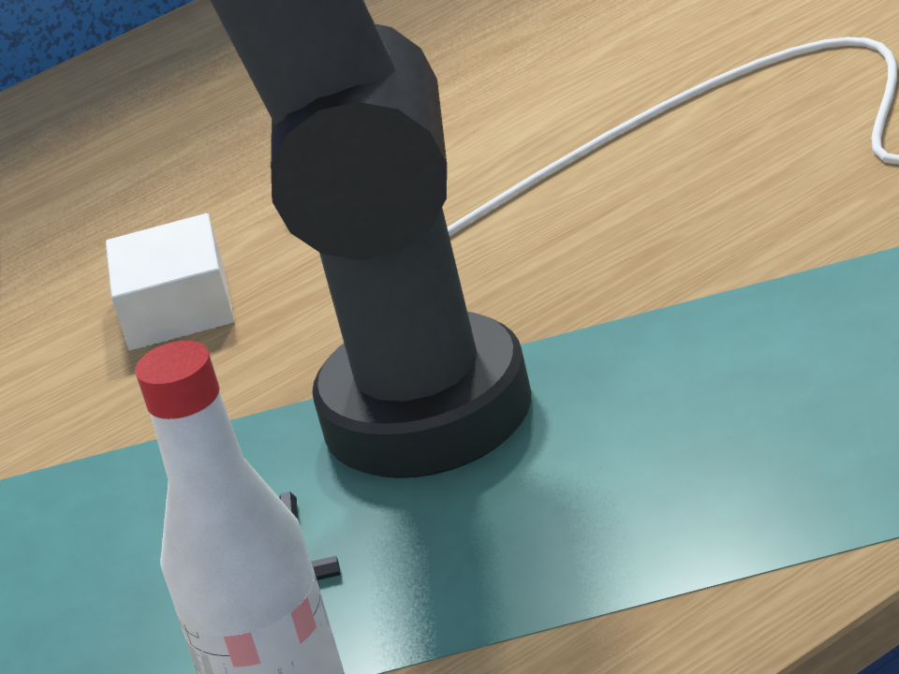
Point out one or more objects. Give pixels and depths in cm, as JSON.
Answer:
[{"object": "bottle", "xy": [228, 534], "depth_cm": 98.7}]

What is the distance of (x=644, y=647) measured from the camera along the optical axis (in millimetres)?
1123

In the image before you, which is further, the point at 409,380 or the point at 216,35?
the point at 216,35

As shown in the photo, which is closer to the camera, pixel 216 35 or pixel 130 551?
pixel 130 551

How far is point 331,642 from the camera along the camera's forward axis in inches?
40.98

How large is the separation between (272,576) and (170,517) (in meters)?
0.048

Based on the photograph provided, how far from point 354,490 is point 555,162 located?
32.7cm

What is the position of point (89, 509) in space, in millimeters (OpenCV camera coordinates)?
(-192, 92, 1309)

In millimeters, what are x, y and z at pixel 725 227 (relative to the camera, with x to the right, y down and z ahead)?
(160, -63, 1420)

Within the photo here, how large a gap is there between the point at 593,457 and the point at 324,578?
153 millimetres

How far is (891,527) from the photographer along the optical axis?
45.56 inches

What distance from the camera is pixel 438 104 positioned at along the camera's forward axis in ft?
4.043

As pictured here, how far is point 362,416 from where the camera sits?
1.266 meters

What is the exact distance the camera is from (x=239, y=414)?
1.359 metres

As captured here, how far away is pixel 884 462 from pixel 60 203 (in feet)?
2.128

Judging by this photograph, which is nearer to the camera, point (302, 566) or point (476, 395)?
point (302, 566)

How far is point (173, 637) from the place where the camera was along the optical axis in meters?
1.200

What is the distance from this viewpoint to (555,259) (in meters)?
1.429
